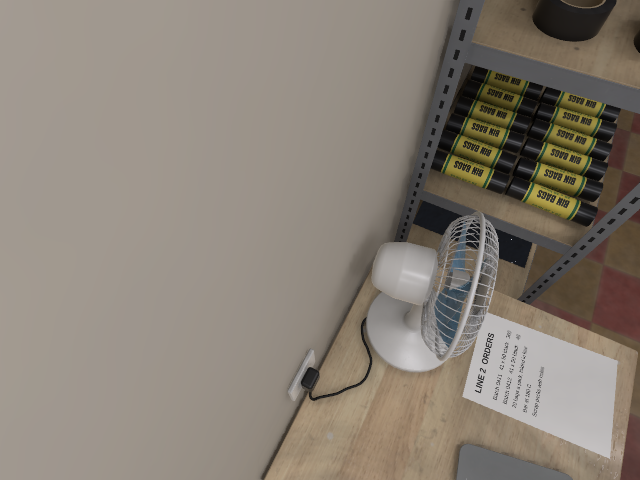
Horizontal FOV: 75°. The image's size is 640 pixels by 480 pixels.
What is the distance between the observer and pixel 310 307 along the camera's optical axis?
61.8cm

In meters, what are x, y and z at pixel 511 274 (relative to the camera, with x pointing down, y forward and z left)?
(0.118, 1.419, -0.655)

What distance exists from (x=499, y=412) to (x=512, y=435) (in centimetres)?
4.7

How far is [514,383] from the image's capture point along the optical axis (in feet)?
2.958

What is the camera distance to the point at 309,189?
15.58 inches

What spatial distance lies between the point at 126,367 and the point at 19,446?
0.194ft

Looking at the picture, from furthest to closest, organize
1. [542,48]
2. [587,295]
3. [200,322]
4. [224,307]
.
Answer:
[587,295] → [542,48] → [224,307] → [200,322]

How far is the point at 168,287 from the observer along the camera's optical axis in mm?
238

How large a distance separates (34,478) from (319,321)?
557mm

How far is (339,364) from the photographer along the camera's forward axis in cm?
93.0

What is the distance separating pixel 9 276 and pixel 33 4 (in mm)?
87

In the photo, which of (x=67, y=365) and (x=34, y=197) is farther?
(x=67, y=365)

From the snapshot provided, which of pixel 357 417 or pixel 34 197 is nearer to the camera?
pixel 34 197

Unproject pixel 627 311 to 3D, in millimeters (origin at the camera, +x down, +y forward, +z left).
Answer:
(325, 1888, -1400)

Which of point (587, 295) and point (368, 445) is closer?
point (368, 445)

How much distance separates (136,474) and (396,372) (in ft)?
2.296

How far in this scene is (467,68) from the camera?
1370mm

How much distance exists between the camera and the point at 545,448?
0.838m

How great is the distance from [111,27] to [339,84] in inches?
9.51

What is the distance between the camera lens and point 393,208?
106.2 centimetres

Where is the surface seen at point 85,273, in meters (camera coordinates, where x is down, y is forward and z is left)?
(0.014, 0.174, 0.099)

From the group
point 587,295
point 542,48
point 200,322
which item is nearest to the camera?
point 200,322

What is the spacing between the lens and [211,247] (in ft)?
0.870
